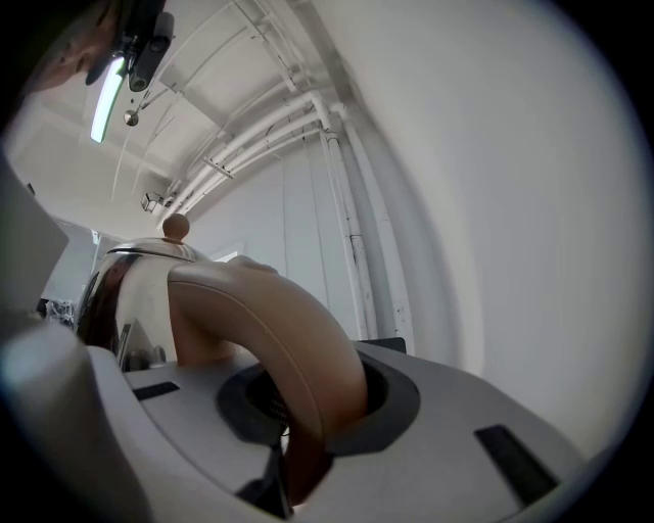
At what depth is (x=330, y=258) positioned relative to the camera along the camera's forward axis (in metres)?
1.073

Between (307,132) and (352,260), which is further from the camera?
(307,132)

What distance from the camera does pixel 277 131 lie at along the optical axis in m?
1.212

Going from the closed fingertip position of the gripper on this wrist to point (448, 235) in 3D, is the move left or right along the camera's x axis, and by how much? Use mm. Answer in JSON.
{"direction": "right", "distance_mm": 567}

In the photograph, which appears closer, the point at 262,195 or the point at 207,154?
the point at 262,195

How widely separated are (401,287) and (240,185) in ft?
7.055

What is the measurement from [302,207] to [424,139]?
0.994m

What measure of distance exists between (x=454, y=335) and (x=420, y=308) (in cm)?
24.0

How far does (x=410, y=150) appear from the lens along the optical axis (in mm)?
701

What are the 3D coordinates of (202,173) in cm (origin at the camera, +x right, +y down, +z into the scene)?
(-146.8, -108.1, 141.5)

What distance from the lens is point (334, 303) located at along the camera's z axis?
0.990 metres

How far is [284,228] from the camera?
50.85 inches

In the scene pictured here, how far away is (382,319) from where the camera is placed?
86.2 centimetres

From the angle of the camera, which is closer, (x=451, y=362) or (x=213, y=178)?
(x=451, y=362)

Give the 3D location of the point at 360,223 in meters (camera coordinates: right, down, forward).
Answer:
(0.247, -0.280, 1.055)

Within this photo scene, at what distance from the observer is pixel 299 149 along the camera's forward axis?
4.970 feet

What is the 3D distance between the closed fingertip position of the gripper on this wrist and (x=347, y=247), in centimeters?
86.5

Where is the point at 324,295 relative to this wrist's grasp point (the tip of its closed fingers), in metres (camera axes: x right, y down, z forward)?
(0.003, 0.168, 0.920)

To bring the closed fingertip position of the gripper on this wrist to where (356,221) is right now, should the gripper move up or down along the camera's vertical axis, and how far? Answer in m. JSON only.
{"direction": "up", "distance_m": 0.335}

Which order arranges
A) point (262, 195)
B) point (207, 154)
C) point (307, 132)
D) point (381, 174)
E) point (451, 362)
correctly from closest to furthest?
1. point (451, 362)
2. point (381, 174)
3. point (307, 132)
4. point (262, 195)
5. point (207, 154)

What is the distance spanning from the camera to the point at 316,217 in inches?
47.22

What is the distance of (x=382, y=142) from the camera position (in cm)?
115.5

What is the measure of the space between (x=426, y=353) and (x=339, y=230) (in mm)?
976

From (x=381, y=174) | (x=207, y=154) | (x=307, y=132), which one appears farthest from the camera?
(x=207, y=154)

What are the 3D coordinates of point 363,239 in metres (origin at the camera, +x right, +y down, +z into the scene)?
(0.257, -0.157, 1.015)

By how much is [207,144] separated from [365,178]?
2.619m

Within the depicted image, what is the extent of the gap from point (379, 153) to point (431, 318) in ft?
4.403
